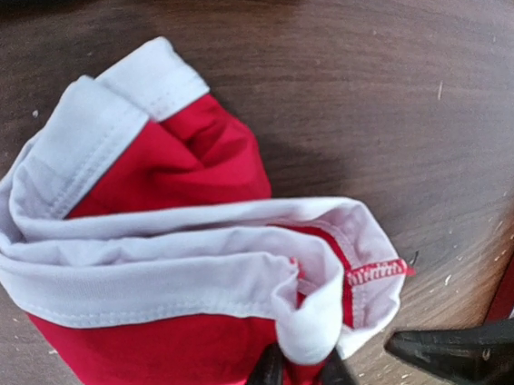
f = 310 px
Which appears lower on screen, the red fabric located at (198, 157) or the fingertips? the fingertips
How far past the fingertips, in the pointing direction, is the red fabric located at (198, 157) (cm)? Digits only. 1.0
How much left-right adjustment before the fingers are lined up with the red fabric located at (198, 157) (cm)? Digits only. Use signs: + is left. 2.7
